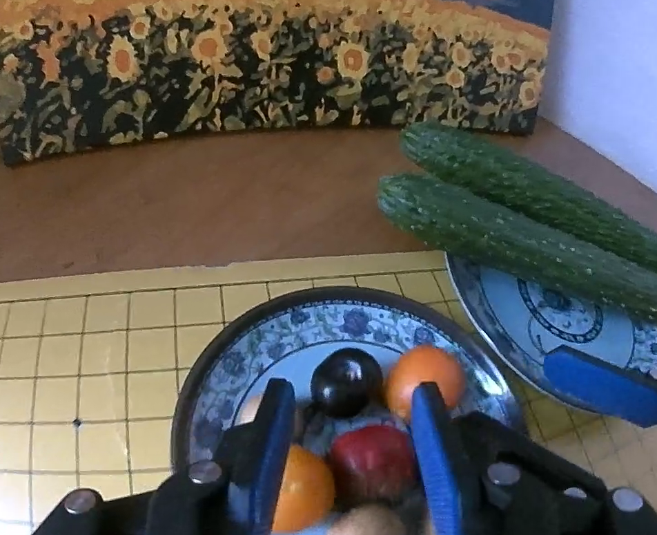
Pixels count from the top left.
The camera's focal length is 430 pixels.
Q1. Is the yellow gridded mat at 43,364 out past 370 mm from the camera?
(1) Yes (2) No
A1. 2

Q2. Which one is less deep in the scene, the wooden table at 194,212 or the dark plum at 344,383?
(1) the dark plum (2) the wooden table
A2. 1

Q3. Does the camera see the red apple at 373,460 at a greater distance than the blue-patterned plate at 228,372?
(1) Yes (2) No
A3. 2

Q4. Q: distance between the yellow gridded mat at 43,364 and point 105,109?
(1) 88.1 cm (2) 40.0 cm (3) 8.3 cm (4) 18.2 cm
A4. 4

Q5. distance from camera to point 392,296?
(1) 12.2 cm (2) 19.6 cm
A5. 2

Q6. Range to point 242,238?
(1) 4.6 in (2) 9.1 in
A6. 2

